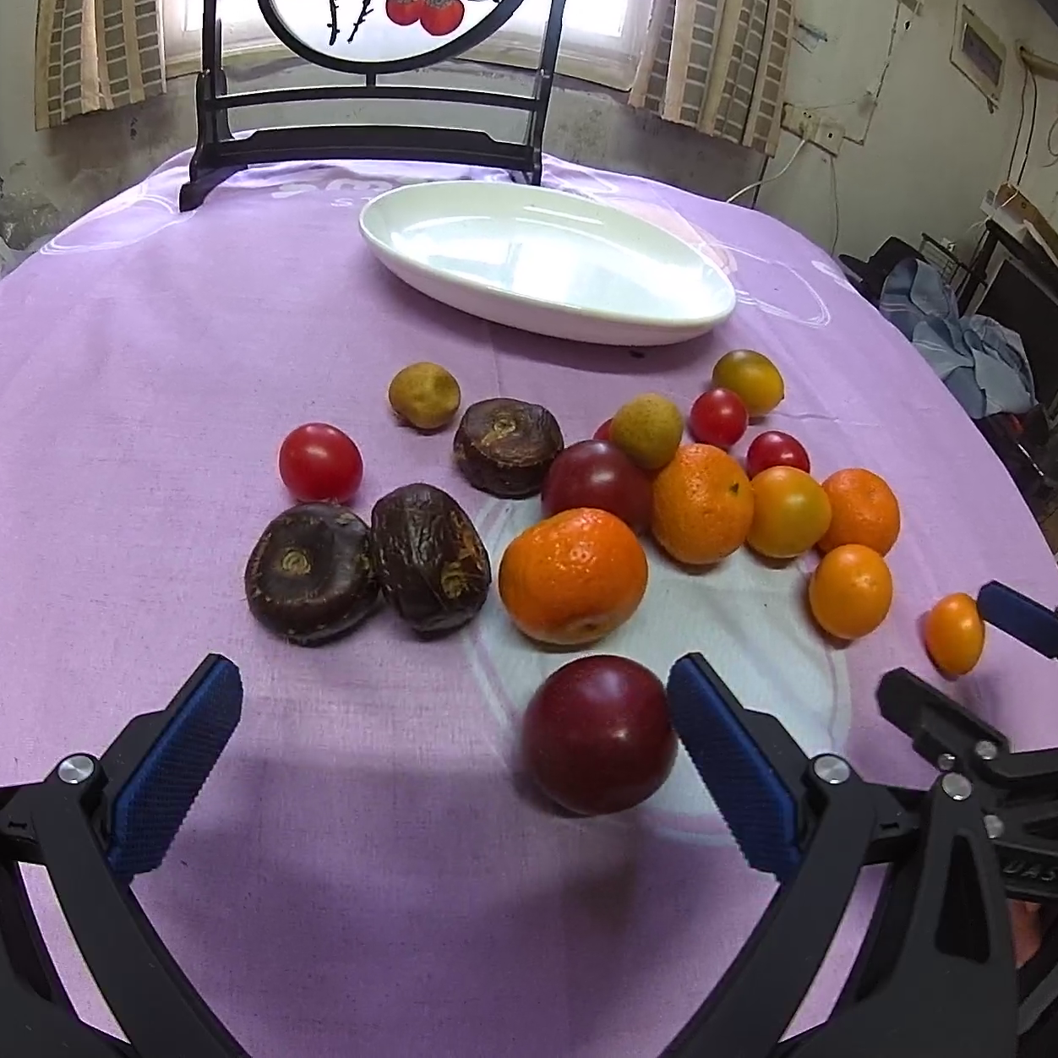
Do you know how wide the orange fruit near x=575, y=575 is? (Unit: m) Around 0.042 m across.
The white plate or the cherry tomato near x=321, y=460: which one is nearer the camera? Looks like the cherry tomato.
